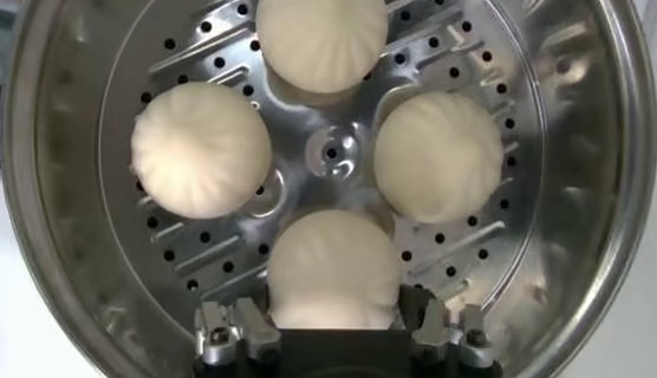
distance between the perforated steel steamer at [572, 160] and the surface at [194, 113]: 21.0 centimeters
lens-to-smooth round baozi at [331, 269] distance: 22.4 centimeters
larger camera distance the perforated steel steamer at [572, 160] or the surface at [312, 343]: the perforated steel steamer at [572, 160]
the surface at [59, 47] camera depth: 18.0 centimeters
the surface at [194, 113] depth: 20.1 centimeters
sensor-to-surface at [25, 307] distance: 36.0 centimeters
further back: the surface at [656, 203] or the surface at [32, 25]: the surface at [656, 203]
